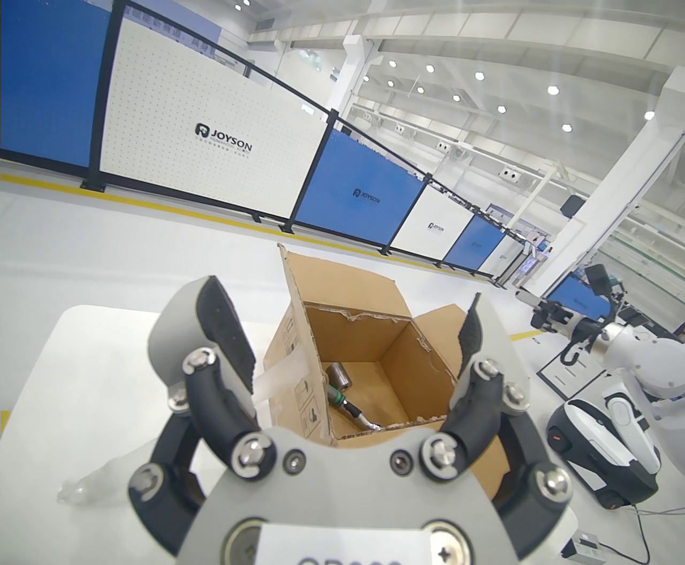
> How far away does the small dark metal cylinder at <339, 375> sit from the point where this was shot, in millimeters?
Somewhere near 527 millimeters.
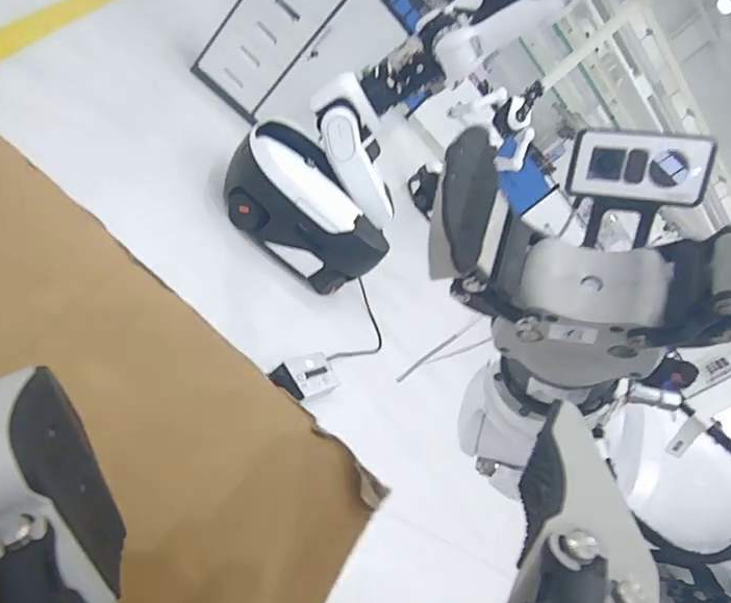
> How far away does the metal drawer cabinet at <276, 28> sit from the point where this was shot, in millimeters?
Somewhere near 2510 millimeters.
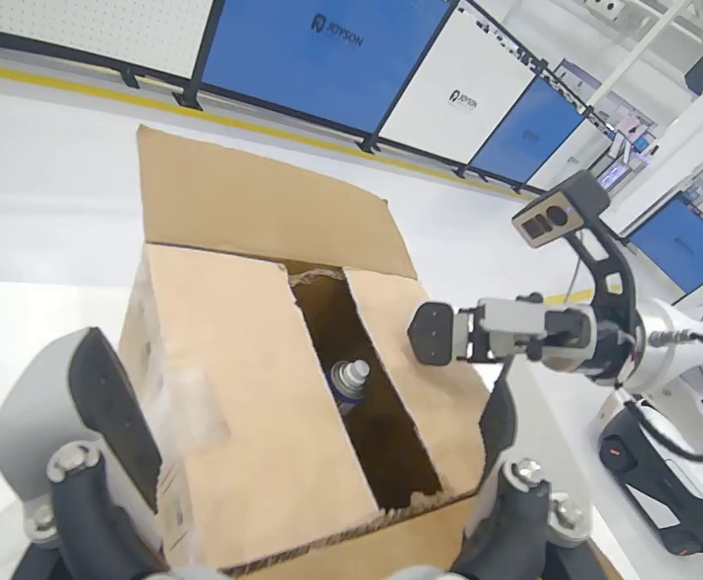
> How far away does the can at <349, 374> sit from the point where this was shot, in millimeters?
Somewhere near 380 millimeters.
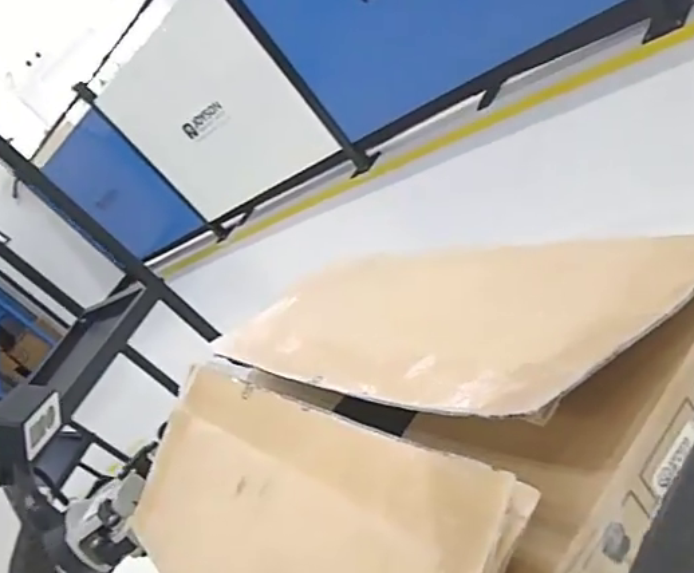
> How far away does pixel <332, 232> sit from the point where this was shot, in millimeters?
Somewhere near 2998 millimeters.
